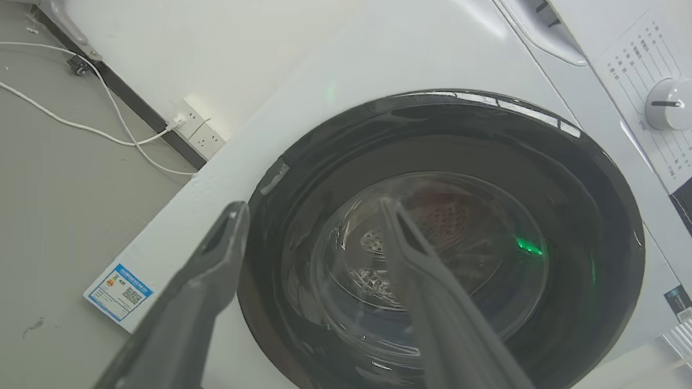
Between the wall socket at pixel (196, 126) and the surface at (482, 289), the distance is 0.98 meters.
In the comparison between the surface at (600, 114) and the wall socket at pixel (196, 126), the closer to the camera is the surface at (600, 114).
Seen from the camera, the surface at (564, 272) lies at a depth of 0.43 meters.
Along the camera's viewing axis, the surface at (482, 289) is 0.50 meters out.
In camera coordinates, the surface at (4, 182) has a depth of 0.58 meters.
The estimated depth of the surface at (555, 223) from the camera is 0.40 meters.
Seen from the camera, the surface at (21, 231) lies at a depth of 0.55 meters.
